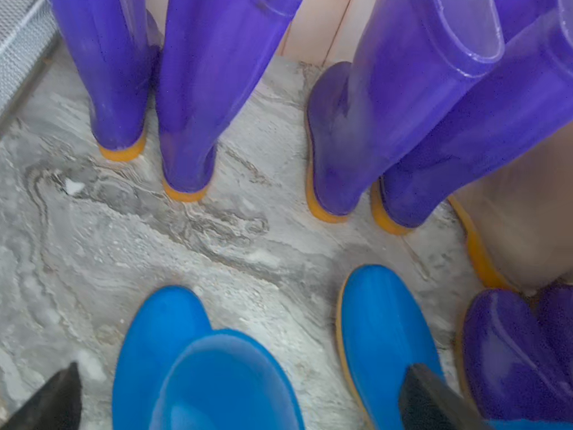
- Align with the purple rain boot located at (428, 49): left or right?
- Right.
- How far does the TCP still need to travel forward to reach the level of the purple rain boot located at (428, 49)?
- 7 inches.
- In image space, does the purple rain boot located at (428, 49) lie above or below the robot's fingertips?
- Above.
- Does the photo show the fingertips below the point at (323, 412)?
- No.
